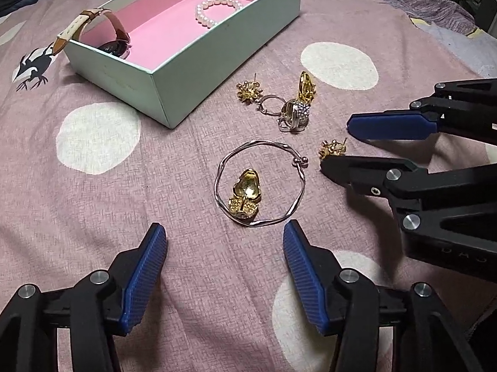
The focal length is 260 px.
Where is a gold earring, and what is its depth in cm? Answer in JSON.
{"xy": [243, 205], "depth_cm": 13.6}
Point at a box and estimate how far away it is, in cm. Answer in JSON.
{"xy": [178, 60], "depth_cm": 14.4}
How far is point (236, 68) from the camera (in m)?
0.201
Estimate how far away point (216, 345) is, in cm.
9.7
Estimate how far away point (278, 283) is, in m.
0.113
